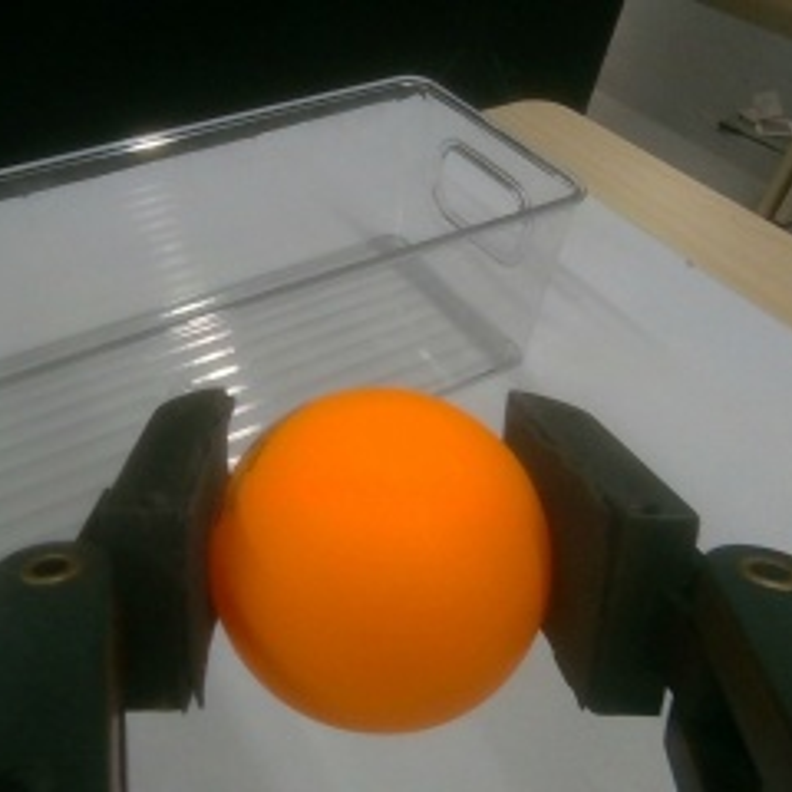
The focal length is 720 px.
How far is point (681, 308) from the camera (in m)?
0.302
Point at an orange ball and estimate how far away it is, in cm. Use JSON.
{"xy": [381, 569], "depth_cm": 7.2}
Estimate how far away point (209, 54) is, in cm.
104.3
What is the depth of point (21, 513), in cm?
21.1
